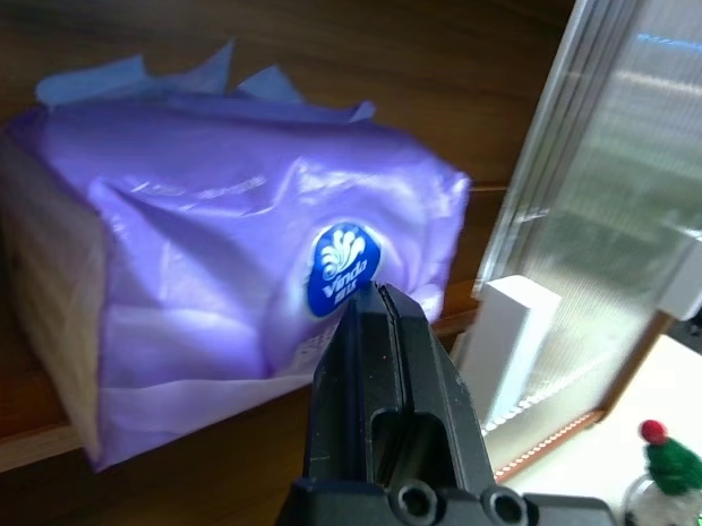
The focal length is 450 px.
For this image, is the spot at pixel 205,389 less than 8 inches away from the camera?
yes
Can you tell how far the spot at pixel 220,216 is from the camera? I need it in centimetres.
8.2 centimetres
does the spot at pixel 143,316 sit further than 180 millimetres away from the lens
no
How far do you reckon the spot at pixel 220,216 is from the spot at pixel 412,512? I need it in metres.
0.058 metres
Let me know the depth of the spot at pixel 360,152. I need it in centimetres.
11.3 centimetres
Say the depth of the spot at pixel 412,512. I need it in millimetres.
59 millimetres
